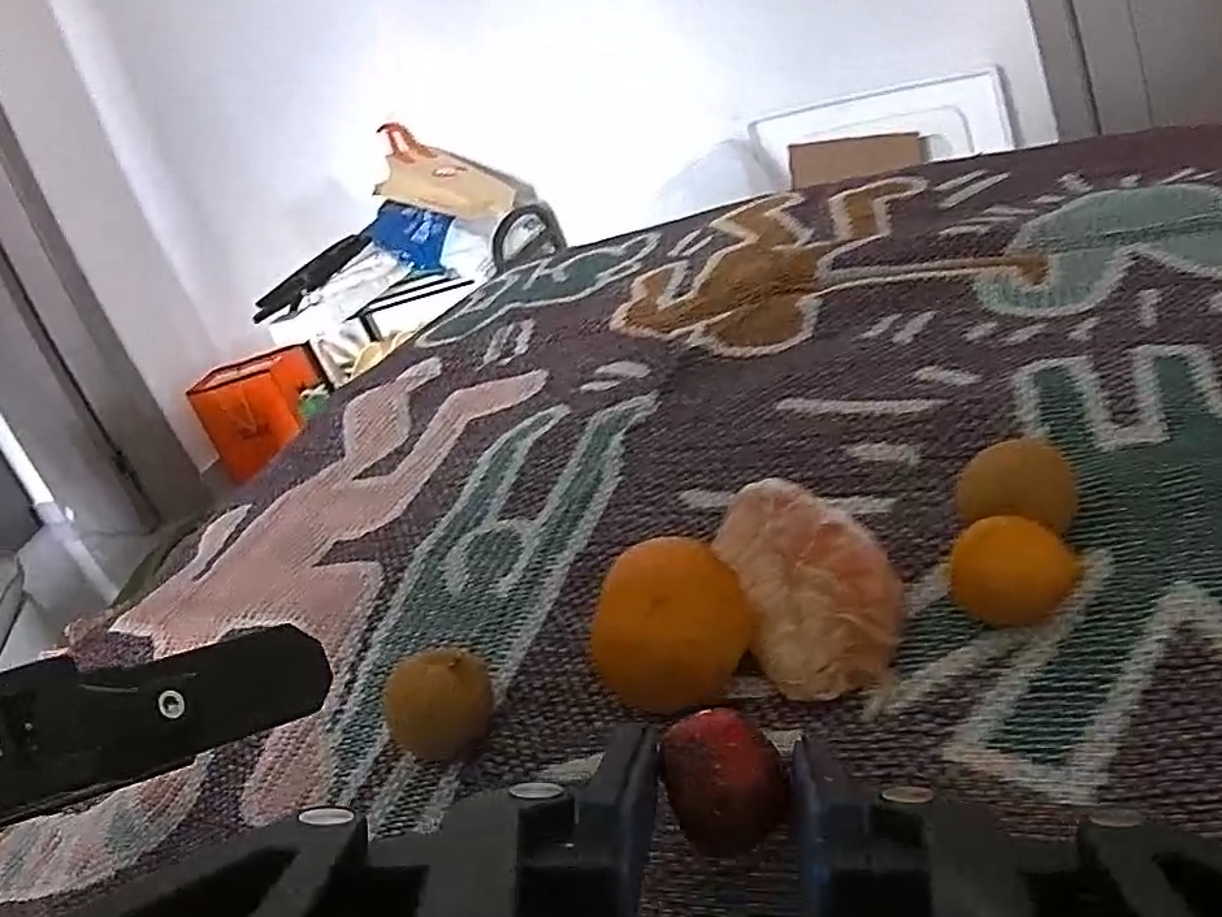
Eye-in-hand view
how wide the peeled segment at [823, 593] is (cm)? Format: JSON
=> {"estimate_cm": 3}
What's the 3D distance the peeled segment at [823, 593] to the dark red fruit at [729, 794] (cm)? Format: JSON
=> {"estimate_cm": 9}
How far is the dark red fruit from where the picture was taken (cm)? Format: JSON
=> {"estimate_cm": 12}
